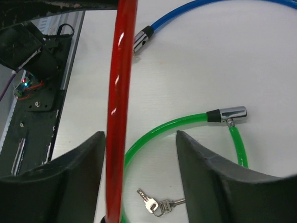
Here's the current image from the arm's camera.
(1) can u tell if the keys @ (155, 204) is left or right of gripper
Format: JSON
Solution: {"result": "right"}
